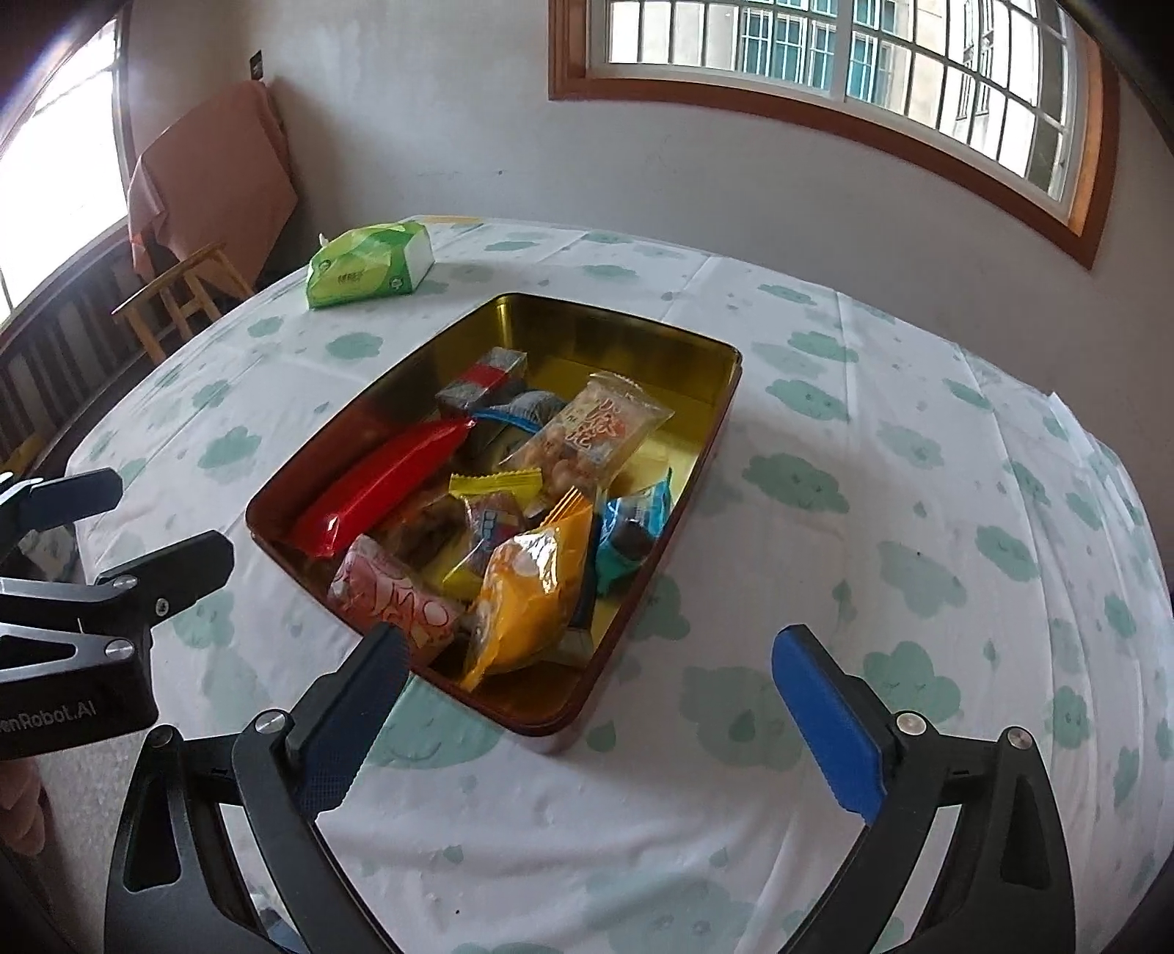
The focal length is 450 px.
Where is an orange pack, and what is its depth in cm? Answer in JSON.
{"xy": [529, 595], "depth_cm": 13.5}
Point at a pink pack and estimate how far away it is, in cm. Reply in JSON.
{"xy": [397, 602], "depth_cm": 15.0}
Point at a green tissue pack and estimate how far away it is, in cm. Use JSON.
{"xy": [371, 265], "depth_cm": 38.7}
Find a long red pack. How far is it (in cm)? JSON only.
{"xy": [382, 485], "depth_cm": 19.3}
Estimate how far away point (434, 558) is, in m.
0.21
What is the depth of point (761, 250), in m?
0.99
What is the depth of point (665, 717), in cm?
16.6
